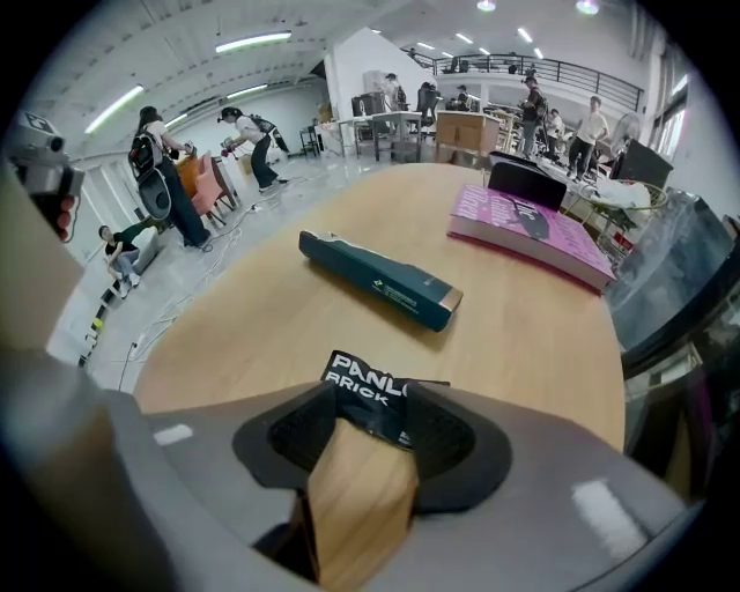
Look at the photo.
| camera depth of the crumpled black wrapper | 11.9 cm. |
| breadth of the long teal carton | 3.3 cm. |
